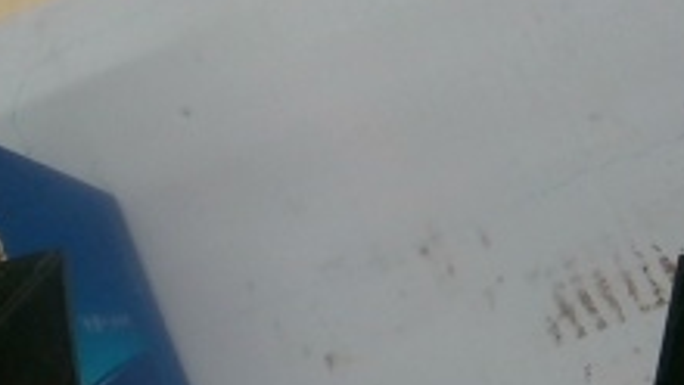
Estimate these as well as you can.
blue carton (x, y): (104, 377)
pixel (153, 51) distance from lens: 36.9 centimeters.
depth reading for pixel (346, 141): 36.1 centimeters.
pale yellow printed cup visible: No.
